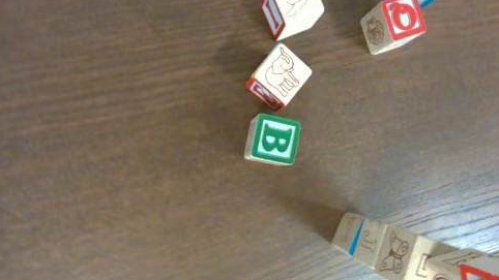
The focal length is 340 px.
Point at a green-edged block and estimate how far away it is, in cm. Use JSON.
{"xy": [274, 131], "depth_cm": 22.5}
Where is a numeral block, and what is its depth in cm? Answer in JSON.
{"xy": [393, 22], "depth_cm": 24.0}
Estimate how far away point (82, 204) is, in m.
0.232
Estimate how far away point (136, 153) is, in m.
0.238
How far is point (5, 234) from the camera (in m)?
0.223
